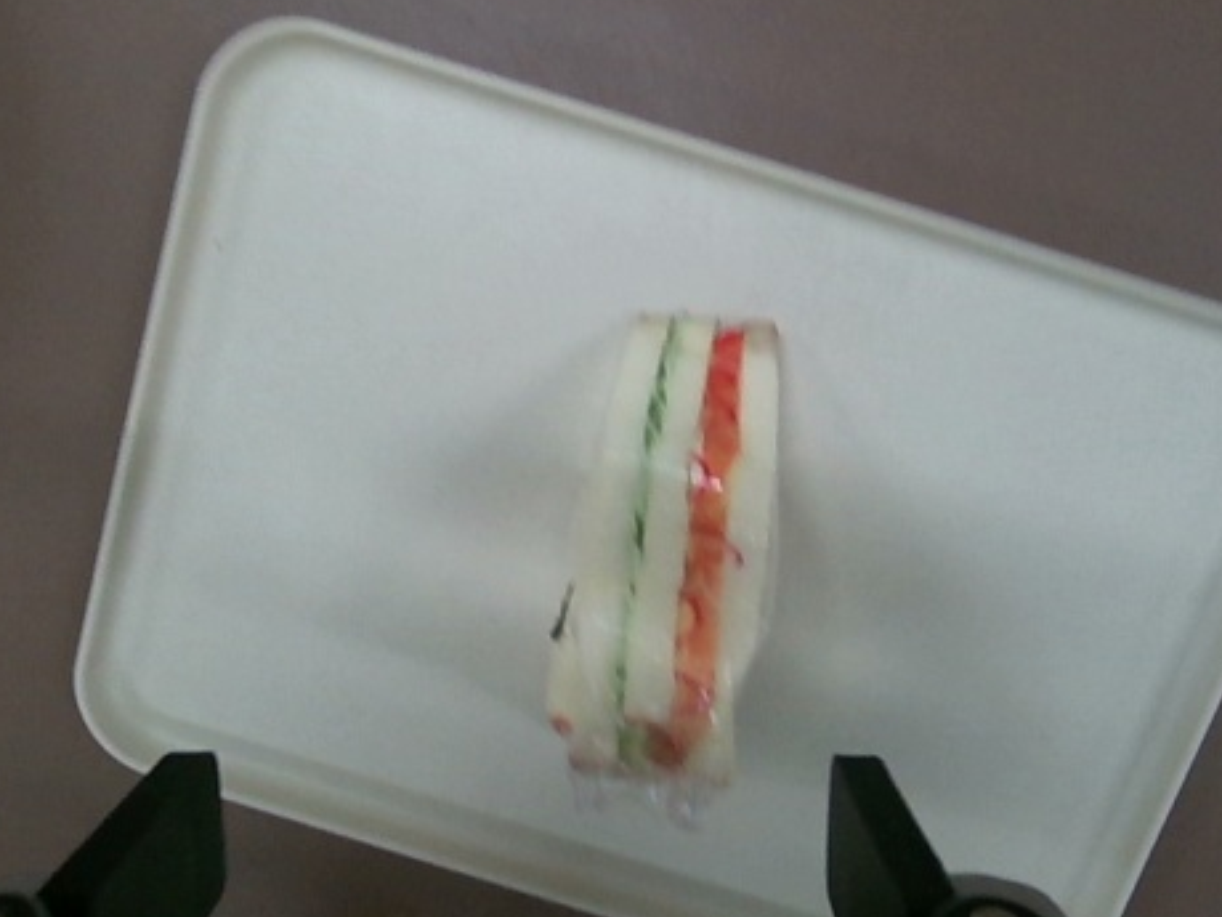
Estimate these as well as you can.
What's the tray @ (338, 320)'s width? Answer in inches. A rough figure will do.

11 inches

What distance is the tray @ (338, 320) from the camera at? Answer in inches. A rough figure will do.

14 inches

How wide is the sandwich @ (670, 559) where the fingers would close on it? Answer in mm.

62 millimetres

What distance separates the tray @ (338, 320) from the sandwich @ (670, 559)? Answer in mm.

138 millimetres

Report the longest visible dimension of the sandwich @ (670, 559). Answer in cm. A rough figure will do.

15 centimetres

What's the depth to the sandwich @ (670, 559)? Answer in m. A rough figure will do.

0.31 metres

